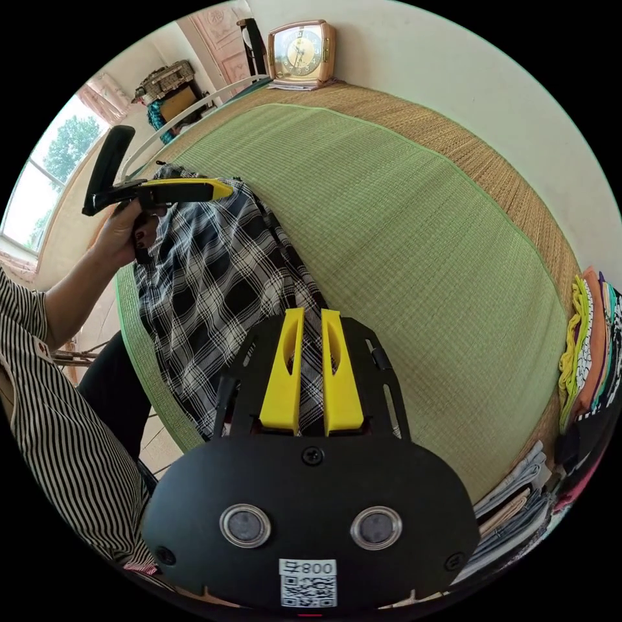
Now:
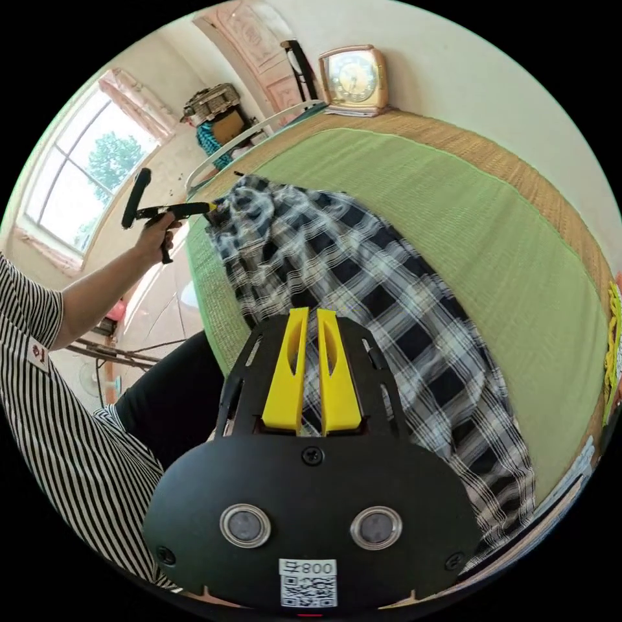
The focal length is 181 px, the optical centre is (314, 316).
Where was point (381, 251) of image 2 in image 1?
[257, 240]
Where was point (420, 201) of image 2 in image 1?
[319, 179]
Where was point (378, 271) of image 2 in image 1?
[249, 263]
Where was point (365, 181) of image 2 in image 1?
[268, 161]
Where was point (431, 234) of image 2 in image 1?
[319, 216]
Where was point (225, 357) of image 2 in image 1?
[137, 353]
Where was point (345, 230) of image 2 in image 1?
[231, 220]
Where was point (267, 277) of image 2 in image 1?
[164, 275]
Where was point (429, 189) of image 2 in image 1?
[335, 164]
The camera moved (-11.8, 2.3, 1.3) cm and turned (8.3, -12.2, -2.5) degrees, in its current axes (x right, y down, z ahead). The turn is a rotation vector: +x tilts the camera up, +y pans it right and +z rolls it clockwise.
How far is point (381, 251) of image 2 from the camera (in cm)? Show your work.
Match in image 1: (257, 240)
Lens distortion: too large to triangulate
Depth by eye ≈ 23.8 cm
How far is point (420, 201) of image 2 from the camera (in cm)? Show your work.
Match in image 1: (319, 179)
Lens distortion: too large to triangulate
Depth by eye ≈ 25.1 cm
